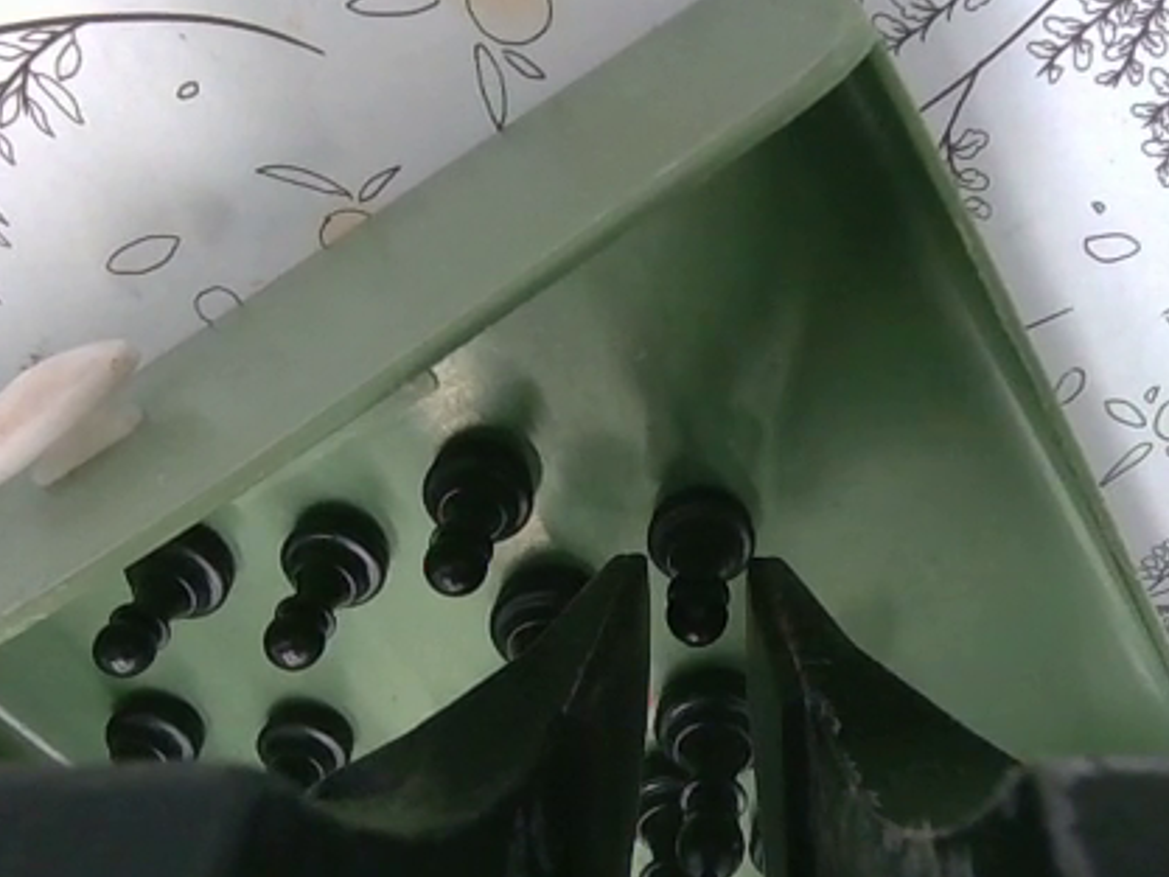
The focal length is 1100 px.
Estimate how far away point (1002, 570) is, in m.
0.166
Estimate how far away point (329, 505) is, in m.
0.163
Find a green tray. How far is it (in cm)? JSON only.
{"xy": [707, 270], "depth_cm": 14.2}
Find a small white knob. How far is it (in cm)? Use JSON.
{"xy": [60, 410], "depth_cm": 10.8}
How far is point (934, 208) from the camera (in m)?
0.136
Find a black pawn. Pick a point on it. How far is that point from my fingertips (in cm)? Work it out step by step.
Where the fingertips would meet: at (690, 592), depth ~ 14.9 cm
Black pawn: at (178, 578), depth ~ 16.0 cm
Ahead = object depth - fingertip depth = 16.0 - 14.9 = 1.1 cm
Right of the fingertips ~ -7.5 cm
Down from the fingertips ~ 0.0 cm
Total distance = sqrt(ahead**2 + right**2 + down**2) = sqrt(1.1**2 + (-7.5)**2 + 0.0**2) = 7.6 cm
